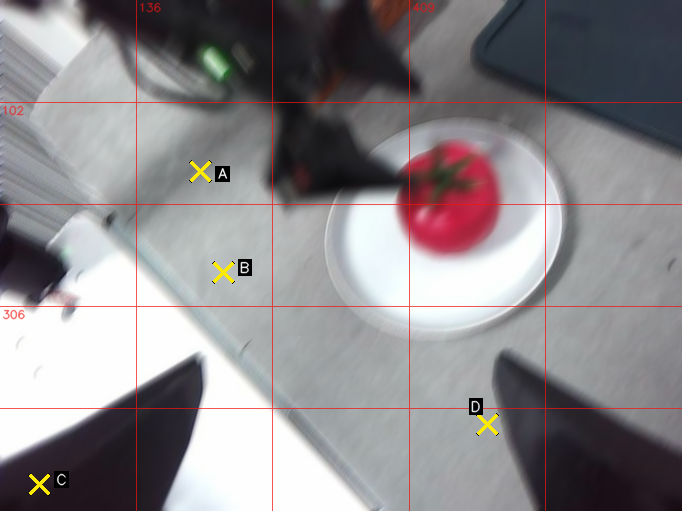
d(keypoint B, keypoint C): 0.397 m
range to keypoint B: 0.459 m
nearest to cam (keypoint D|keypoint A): keypoint D
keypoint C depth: 0.069 m
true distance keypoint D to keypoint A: 0.381 m
